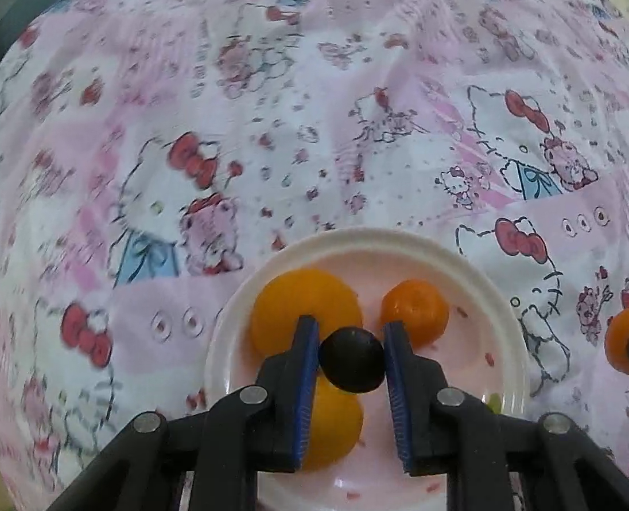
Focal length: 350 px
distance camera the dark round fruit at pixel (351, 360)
About 0.111 metres from the camera.
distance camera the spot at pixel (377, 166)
About 0.270 metres from the camera.
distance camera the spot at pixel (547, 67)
About 0.312 metres from the camera.
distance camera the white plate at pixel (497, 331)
About 0.206 metres from the camera.
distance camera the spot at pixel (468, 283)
About 0.221 metres from the camera.
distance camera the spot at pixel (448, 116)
About 0.294 metres from the camera.
